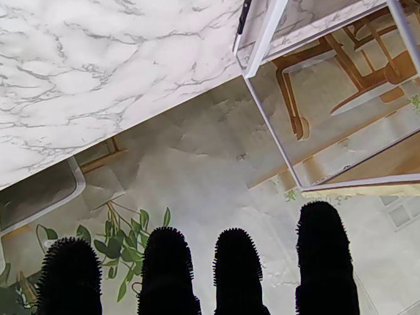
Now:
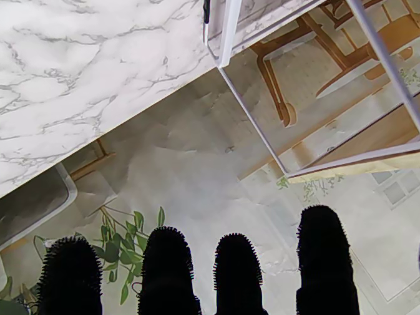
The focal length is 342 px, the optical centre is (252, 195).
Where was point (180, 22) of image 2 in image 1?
[215, 31]
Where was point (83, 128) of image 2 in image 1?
[105, 123]
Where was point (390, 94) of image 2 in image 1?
[406, 118]
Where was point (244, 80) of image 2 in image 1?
[262, 91]
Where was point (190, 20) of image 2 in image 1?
[225, 30]
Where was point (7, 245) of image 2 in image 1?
[9, 231]
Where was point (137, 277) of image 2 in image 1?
[137, 276]
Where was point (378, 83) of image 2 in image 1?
[393, 106]
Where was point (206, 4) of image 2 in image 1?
[243, 16]
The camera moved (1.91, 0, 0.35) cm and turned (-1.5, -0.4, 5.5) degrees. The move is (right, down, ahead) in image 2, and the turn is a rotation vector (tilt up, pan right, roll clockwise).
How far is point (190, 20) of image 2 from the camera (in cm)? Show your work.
Same point in image 1: (225, 30)
Lens distortion: small
Without the rotation = (225, 30) rotated by (1.5, 0.4, -5.5) degrees = (211, 22)
Shift in x = 211 - 190 = 21 px
Pixels from centre = 211 - 252 = -41 px
Depth = (focal length * move right - pixels from centre * move ahead) / shift = (342 * 1.91 - (-41) * 0.35) / 21 = (653.22 - (-14.35)) / 21 = 667.57 / 21 = 31.8 cm
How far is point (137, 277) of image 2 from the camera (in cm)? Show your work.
Same point in image 1: (137, 276)
Lens distortion: small
Without the rotation = (137, 276) rotated by (1.5, 0.4, -5.5) degrees = (148, 277)
Shift in x = 148 - 137 = 11 px
Pixels from centre = 148 - 252 = -104 px
Depth = (focal length * move right - pixels from centre * move ahead) / shift = (342 * 1.91 - (-104) * 0.35) / 11 = (653.22 - (-36.4)) / 11 = 689.62 / 11 = 62.7 cm
